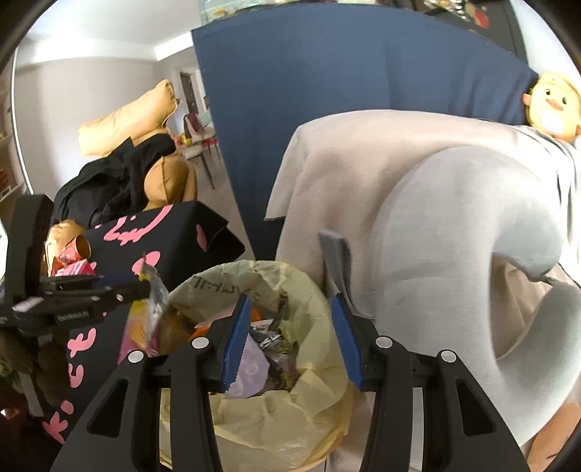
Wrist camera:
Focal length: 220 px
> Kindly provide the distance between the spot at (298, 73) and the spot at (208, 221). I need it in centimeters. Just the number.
42.4
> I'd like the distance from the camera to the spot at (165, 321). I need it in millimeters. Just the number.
243
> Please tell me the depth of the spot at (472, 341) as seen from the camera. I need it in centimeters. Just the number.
7.4
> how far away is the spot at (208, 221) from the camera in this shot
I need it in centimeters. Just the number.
57.4
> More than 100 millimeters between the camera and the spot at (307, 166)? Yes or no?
Yes
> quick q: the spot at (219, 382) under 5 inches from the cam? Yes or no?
Yes
